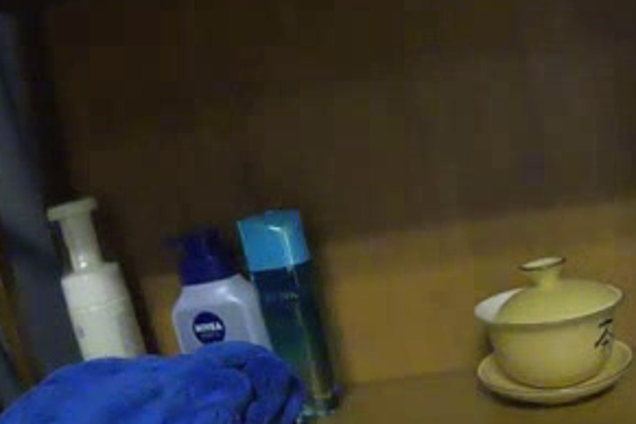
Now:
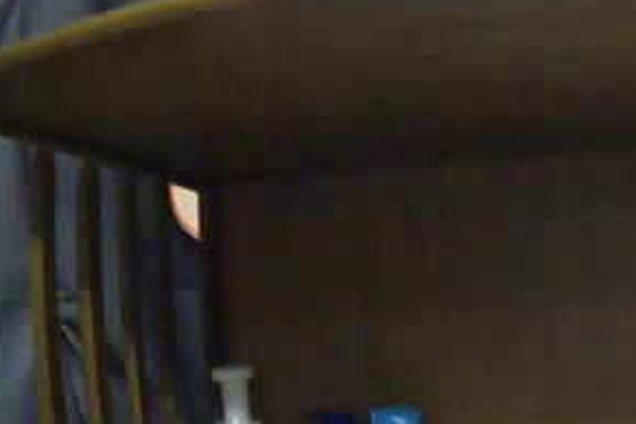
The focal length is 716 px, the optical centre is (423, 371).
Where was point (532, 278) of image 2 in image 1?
[426, 37]
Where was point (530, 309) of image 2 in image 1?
[429, 75]
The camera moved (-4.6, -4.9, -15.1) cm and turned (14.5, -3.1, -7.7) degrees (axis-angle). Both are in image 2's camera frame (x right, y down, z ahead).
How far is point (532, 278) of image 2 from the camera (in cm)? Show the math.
In image 1: (426, 37)
Lens distortion: too large to triangulate
Depth ≈ 69.0 cm
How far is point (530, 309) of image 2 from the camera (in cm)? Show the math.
In image 1: (429, 75)
Lens distortion: too large to triangulate
Depth ≈ 69.7 cm
